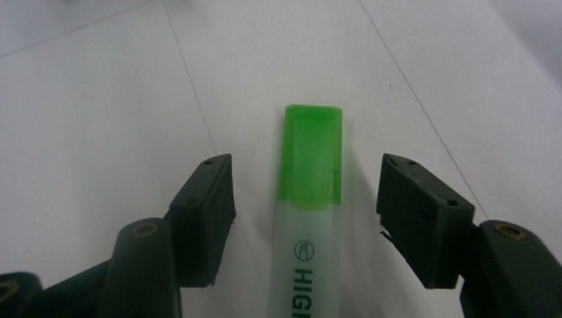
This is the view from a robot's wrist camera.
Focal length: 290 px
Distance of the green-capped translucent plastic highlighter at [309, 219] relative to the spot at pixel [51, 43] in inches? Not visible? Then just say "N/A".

about 6 inches

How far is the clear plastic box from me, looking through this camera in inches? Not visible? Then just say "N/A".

N/A

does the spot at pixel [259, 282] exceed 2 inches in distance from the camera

yes

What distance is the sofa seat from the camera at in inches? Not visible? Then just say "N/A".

N/A

